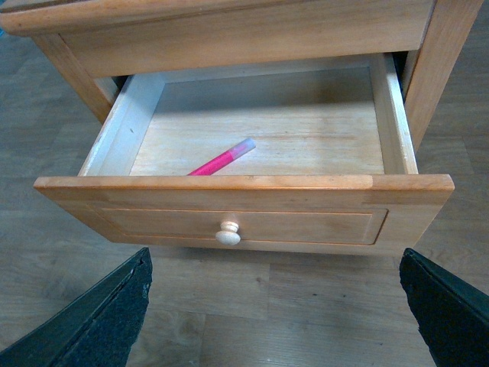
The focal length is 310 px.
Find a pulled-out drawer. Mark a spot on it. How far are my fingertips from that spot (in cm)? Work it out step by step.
Where the fingertips would meet: at (268, 255), depth ≈ 10.0 cm
Pulled-out drawer: at (244, 184), depth ≈ 24.6 cm
Ahead = object depth - fingertip depth = 24.6 - 10.0 = 14.6 cm
Right of the fingertips ≈ -0.8 cm
Down from the fingertips ≈ -2.5 cm
Straight-line distance = √(ahead² + right² + down²) = √(14.6² + (-0.8)² + (-2.5)²) = 14.8 cm
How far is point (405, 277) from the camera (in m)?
0.097
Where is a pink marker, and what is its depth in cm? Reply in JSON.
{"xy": [221, 159], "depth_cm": 39.2}
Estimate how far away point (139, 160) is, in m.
0.427
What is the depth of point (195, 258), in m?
0.660
